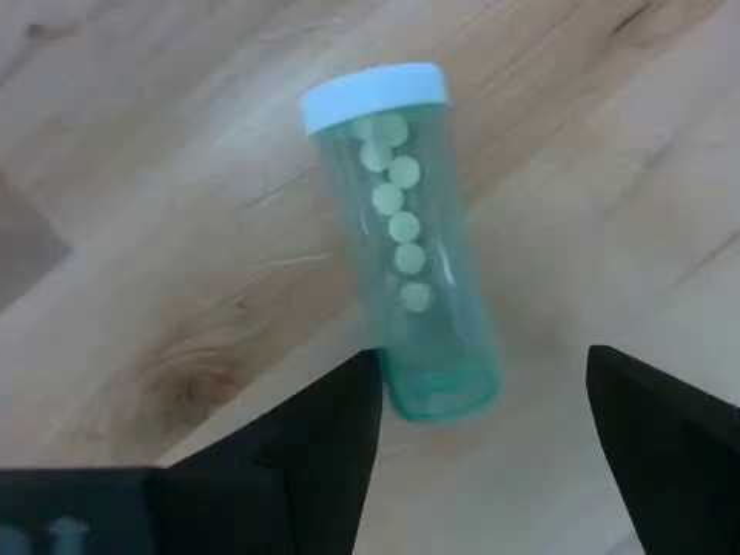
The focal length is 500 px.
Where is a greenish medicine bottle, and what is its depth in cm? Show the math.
Position in the image: (375, 110)
Edge pixels: (368, 70), (437, 421)
Size in pixels = sqrt((437 - 368)^2 + (421 - 70)^2) = 358 px
Physical size ≈ 7.4 cm
Distance = focal length * physical size / size in pixels = 500 * 7.4 / 358 = 10.3 cm
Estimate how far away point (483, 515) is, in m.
0.12
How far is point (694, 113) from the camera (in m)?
0.11
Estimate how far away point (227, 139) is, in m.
0.10
